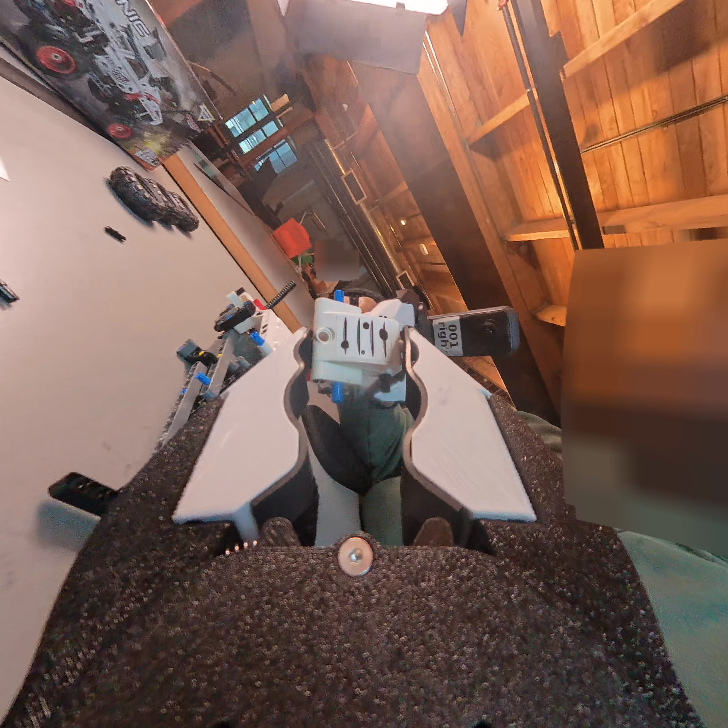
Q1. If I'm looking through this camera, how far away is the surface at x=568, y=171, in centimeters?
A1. 252.6 cm

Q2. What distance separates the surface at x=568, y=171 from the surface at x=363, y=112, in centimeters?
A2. 355.4 cm

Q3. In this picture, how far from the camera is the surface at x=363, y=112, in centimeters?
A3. 467.0 cm

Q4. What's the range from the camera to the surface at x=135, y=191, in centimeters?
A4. 32.5 cm

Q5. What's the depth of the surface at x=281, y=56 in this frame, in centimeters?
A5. 425.3 cm

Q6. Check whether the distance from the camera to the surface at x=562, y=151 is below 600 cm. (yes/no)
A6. Yes

